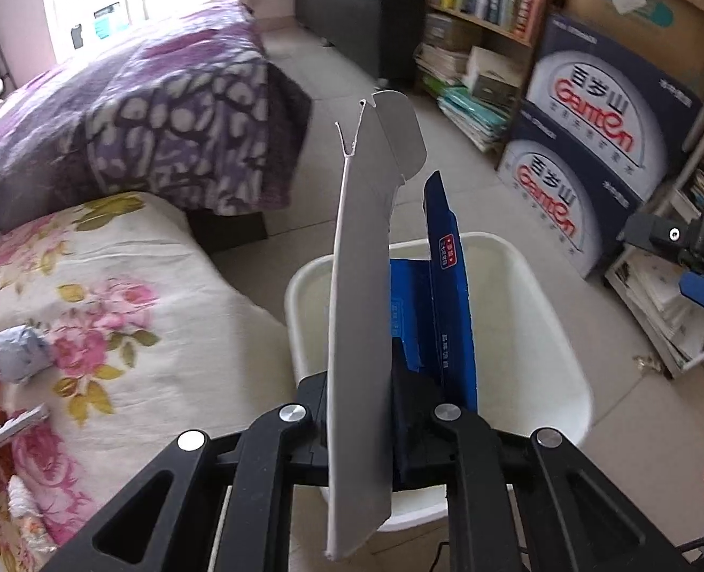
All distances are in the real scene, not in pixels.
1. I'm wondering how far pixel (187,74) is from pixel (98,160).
They're about 18.1cm apart.
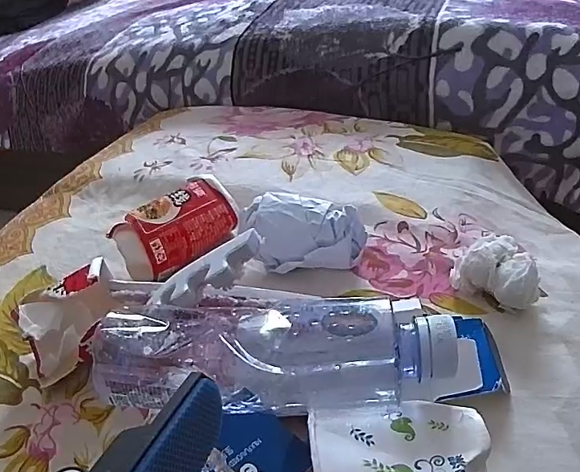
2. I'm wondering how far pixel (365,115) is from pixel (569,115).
They're about 24.1cm apart.
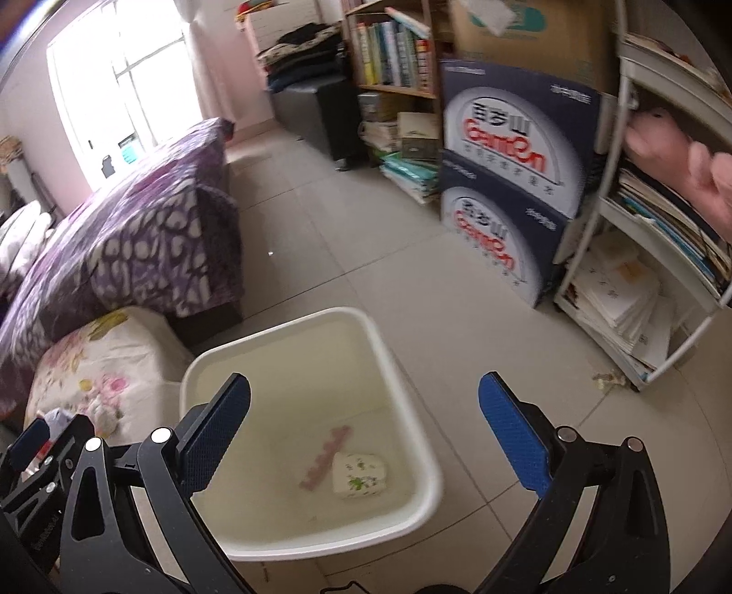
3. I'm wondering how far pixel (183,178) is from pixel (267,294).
They're about 36.5cm apart.
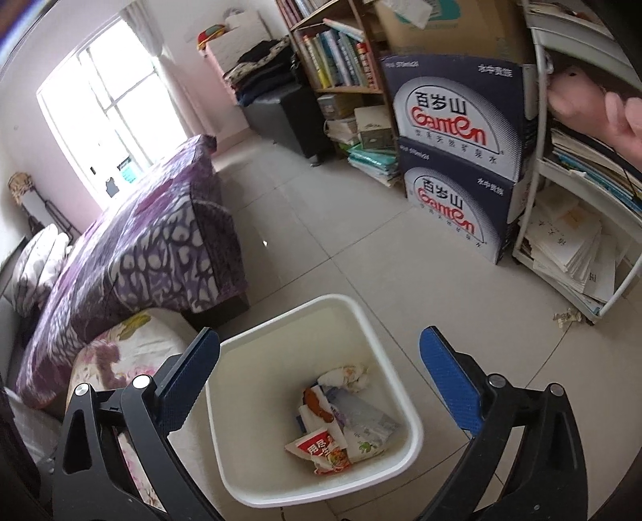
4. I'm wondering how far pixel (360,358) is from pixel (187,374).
They're about 38.2cm apart.
